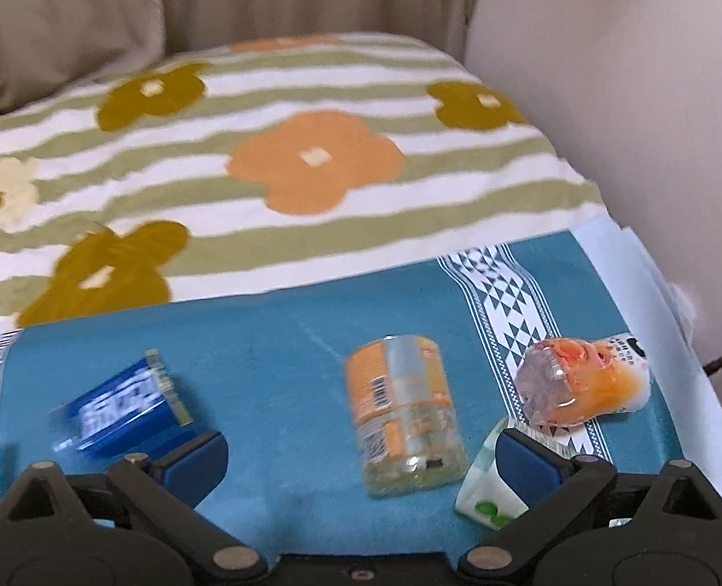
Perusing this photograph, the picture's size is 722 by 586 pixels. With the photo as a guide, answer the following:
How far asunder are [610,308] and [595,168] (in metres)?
0.68

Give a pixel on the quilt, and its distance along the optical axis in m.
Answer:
[267, 129], 0.757 m

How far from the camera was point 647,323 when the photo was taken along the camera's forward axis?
31.2cm

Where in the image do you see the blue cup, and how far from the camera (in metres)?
(126,405), 0.202 metres

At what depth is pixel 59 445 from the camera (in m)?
0.18

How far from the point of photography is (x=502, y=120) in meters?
0.81

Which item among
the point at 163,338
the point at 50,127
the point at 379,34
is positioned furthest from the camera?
the point at 379,34

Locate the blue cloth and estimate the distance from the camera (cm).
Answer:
(279, 353), 29.6 cm

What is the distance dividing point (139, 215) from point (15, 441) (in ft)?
1.55

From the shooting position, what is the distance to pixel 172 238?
60.1cm

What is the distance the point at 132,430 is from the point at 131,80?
99.7 centimetres

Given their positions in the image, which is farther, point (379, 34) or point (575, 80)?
point (379, 34)

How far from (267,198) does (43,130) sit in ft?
2.15

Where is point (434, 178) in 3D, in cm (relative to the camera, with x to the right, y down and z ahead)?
(12.2, -19.4, 69.7)

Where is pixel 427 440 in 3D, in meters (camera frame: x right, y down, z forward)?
(0.034, 0.075, 0.209)

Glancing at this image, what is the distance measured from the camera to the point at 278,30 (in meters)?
1.13

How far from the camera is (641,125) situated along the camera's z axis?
0.69 m

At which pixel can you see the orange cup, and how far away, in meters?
(400, 411), 0.217 meters

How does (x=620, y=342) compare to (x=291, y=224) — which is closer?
(x=620, y=342)

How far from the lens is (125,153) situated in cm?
71.4

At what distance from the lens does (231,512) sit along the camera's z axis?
229 mm
